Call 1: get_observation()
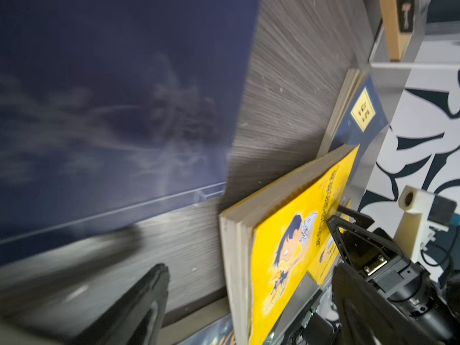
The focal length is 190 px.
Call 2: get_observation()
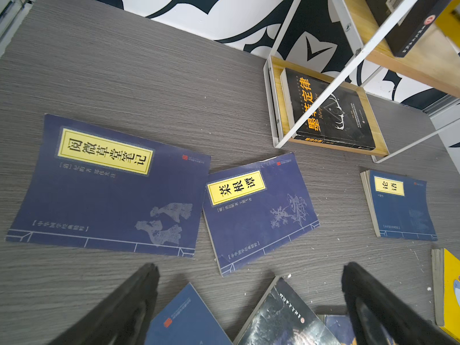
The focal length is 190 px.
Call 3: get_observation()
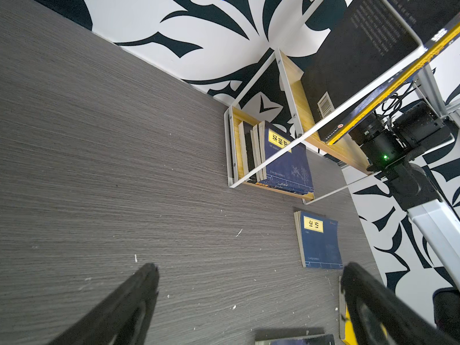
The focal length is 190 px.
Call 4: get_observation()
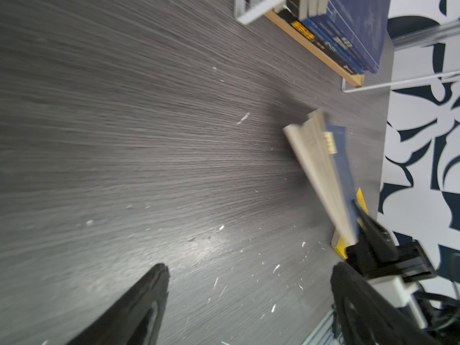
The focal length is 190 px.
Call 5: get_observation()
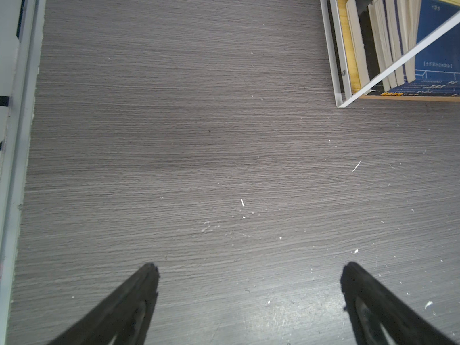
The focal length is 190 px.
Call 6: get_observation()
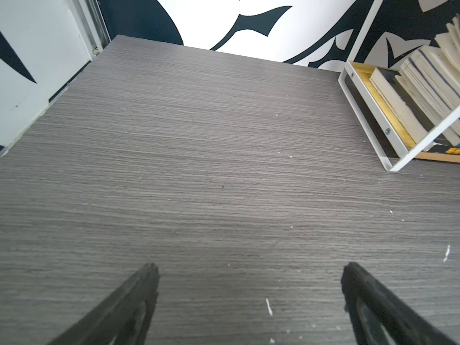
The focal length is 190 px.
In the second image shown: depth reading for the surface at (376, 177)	39 cm.
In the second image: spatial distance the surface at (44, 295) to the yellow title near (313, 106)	36 cm.
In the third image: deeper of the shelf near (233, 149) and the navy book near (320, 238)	The navy book.
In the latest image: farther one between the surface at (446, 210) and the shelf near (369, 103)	The shelf near (369, 103).
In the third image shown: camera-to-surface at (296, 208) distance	55 cm.
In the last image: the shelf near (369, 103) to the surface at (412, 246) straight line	18 cm.
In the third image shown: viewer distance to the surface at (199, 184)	39 cm.
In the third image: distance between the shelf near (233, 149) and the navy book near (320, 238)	35 cm.
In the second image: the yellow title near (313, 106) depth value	26 cm.
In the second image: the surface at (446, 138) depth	63 cm.
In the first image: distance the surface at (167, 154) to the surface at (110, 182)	2 cm.
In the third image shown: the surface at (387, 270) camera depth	73 cm.
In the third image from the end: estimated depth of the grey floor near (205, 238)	21 cm.
